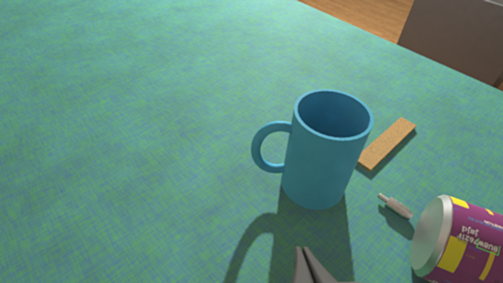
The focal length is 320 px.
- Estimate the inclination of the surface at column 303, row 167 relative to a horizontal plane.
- 90 deg.
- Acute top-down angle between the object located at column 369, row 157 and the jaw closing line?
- 46 deg.
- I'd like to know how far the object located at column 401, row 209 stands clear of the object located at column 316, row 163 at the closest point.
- 3.4 centimeters.
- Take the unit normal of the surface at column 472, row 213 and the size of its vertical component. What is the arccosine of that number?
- 11 deg.
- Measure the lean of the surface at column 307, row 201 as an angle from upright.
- 0 deg.
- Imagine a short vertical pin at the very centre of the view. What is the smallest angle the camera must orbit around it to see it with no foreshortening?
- 45 deg.
